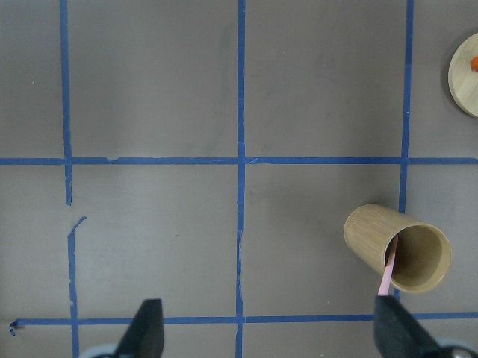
[INFO] the pale pink chopstick at (384, 289) axial distance ahead of gripper: 0.169 metres.
[INFO] jaw tips to the tan wooden cylinder at (423, 249) forward along the tool axis: 0.265 metres.
[INFO] hand lateral shift for the tan wooden cylinder at (423, 249): Right 0.214 metres.
